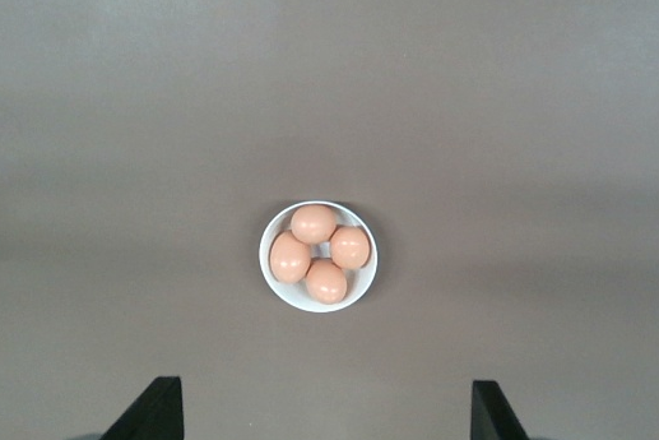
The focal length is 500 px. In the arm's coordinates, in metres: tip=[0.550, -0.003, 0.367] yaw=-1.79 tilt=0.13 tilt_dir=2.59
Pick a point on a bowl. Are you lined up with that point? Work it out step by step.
Bowl: at (293, 295)
Where the gripper would land: (365, 183)
Gap right in the picture ≈ -0.075 m
Gap up in the picture ≈ -0.111 m
Picture right, in the arm's axes = (cos(yaw), sin(yaw)) = (cos(-1.79), sin(-1.79)) = (-0.217, -0.976)
Picture up, in the arm's axes = (-sin(yaw), cos(yaw)) = (0.976, -0.217)
Move = gap right × picture right + gap up × picture up = -0.075 × (-0.217, -0.976) + (-0.111) × (0.976, -0.217) = (-0.092, 0.097) m
Goal = tip + move = (0.550, -0.003) + (-0.092, 0.097) = (0.458, 0.094) m
Distance to move = √((-0.092)² + 0.097²) = 0.134 m
Lined up (within 0.02 m)? 0.134 ≥ 0.02, so no
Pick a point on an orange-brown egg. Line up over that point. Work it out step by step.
Orange-brown egg: at (348, 244)
Where the gripper would land: (365, 183)
Gap right in the picture ≈ -0.015 m
Gap up in the picture ≈ -0.052 m
Picture right, in the arm's axes = (cos(yaw), sin(yaw)) = (cos(-1.79), sin(-1.79)) = (-0.217, -0.976)
Picture up, in the arm's axes = (-sin(yaw), cos(yaw)) = (0.976, -0.217)
Move = gap right × picture right + gap up × picture up = -0.015 × (-0.217, -0.976) + (-0.052) × (0.976, -0.217) = (-0.047, 0.026) m
Goal = tip + move = (0.550, -0.003) + (-0.047, 0.026) = (0.503, 0.023) m
Distance to move = √((-0.047)² + 0.026²) = 0.054 m
Lined up to begin with (within 0.02 m)? 0.054 ≥ 0.02, so no
